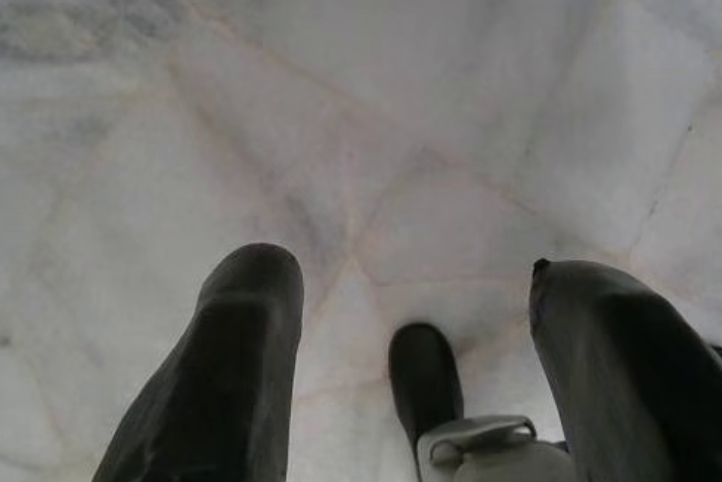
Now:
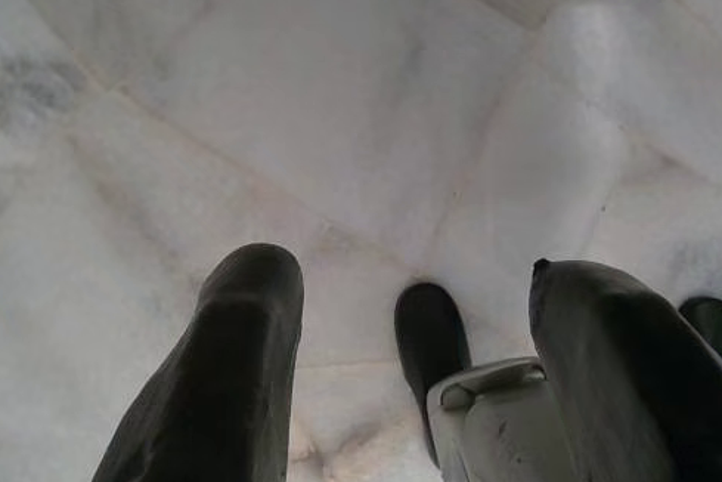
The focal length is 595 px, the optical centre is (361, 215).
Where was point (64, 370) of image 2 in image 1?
[164, 288]
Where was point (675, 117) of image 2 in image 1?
out of view
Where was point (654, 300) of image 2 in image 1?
on the gripper
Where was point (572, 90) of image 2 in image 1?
[656, 16]
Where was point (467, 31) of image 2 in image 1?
out of view
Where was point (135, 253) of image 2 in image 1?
[233, 175]
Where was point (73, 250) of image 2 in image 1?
[173, 172]
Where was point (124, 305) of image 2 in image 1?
[223, 224]
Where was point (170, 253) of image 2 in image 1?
[267, 174]
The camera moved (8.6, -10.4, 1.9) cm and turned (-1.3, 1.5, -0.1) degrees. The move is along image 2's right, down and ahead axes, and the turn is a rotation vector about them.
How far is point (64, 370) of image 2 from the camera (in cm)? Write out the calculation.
Same point in image 1: (164, 288)
Lens distortion: small
Corrected for the turn = (164, 288) rotated by (1.3, -1.5, 0.1) degrees = (147, 275)
Parallax in y = 275 - 370 = -95 px
Pixels from centre = 275 - 215 = 60 px
Depth = (focal length * move down - pixels from centre * move ahead) / parallax = (595 * (-10.4) - 60 * 1.9) / (-95) = (-6188 - 114) / (-95) = -6302 / (-95) = 66.3 cm
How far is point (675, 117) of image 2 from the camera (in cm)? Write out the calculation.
Same point in image 1: out of view, so can't triangulate
Depth by eye ~ 65.3 cm
